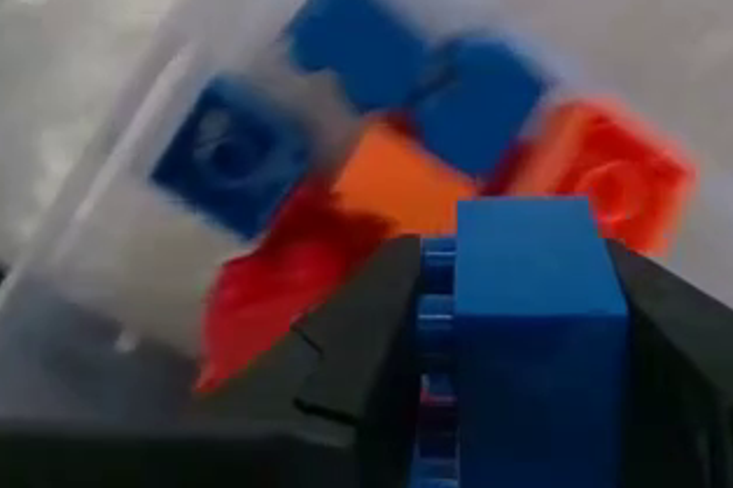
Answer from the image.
Against the blue four-stud block at (351, 40), is the small orange block at (596, 157) positioned right or left in this shot?
Options: right | left
right
The small orange block at (596, 157) is fixed in place; which horizontal direction should the small red plastic brick at (274, 283) be shifted to reach it?
Options: right | left
right
Image question: is the small red plastic brick at (274, 283) up or down from the blue four-stud block at (351, 40)?
Options: up | down
down
Answer down or up: on screen, which way is the blue four-stud block at (351, 40) from the small orange block at (596, 157)?
Options: up | down
up
Suppose the fingers open to 1cm. Is the blue four-stud block at (351, 40) too wide to slip between them?
Options: No | Yes
Yes
